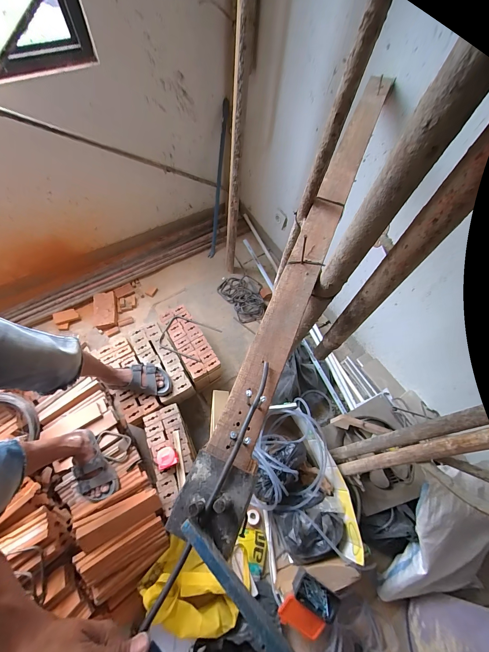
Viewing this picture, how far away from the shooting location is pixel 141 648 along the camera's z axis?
0.821ft

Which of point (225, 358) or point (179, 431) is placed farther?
point (225, 358)

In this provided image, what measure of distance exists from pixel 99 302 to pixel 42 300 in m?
0.300

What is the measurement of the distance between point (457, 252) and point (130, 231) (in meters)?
1.481

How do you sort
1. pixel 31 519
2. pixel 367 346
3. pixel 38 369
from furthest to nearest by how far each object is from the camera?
1. pixel 367 346
2. pixel 31 519
3. pixel 38 369

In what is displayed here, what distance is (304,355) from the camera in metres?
1.302

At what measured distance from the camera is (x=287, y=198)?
1390 mm

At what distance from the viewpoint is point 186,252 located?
1.658 meters

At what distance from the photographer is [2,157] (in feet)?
3.167

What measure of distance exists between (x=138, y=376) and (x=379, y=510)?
3.428 ft

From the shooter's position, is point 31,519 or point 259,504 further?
point 259,504

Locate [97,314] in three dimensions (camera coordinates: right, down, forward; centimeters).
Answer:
(-75.5, -5.7, 139.0)

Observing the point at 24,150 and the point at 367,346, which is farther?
the point at 367,346

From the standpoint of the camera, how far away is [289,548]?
95.3 centimetres

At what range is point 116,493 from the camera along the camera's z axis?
0.898 meters

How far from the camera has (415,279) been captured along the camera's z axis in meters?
0.909

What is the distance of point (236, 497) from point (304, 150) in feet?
4.679

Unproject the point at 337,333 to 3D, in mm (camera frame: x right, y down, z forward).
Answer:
(187, 15, 546)

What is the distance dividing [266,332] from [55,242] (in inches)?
55.55

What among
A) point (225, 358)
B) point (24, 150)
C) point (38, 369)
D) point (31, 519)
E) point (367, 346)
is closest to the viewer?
point (38, 369)

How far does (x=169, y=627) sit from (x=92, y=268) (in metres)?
1.524

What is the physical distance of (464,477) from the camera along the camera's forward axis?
87.0 cm

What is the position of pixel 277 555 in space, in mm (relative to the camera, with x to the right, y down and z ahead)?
(126, 879, 1038)
